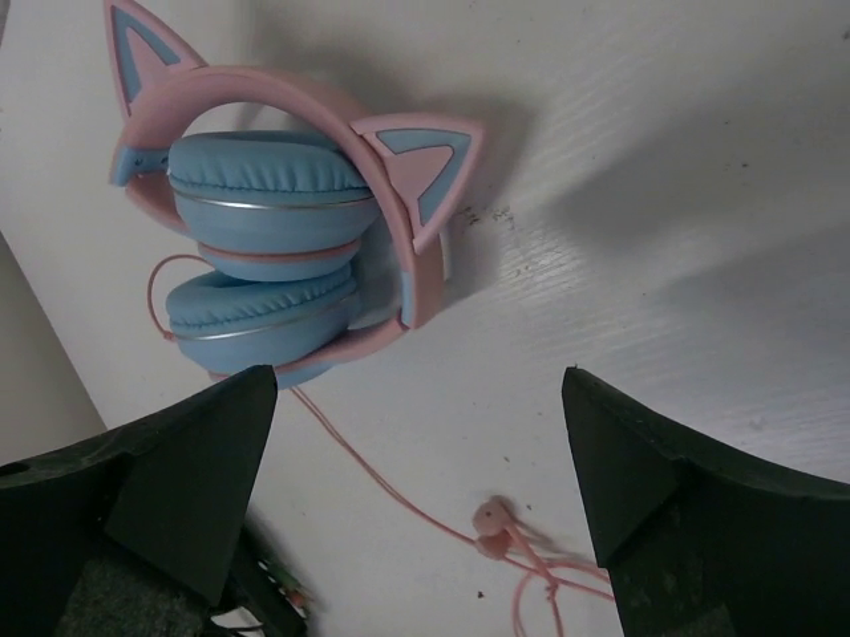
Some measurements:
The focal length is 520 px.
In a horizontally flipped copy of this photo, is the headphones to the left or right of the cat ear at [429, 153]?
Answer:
right
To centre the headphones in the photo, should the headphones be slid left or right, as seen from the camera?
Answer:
right
